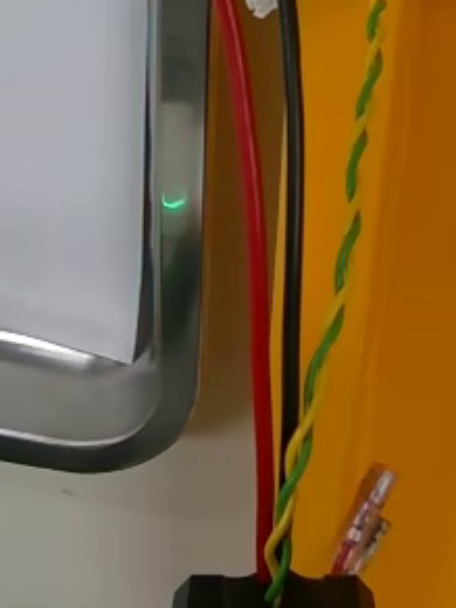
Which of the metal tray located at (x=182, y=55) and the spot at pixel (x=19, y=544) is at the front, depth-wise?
the metal tray located at (x=182, y=55)

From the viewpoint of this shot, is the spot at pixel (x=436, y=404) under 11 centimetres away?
no

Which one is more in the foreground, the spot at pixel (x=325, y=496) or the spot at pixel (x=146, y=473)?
the spot at pixel (x=325, y=496)

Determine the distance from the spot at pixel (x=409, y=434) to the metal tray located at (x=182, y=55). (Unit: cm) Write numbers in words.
thirteen centimetres

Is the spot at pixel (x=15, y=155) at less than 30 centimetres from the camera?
yes

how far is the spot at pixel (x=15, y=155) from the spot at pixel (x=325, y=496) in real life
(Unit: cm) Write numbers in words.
twelve centimetres

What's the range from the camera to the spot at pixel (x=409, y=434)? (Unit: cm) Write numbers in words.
twenty-four centimetres

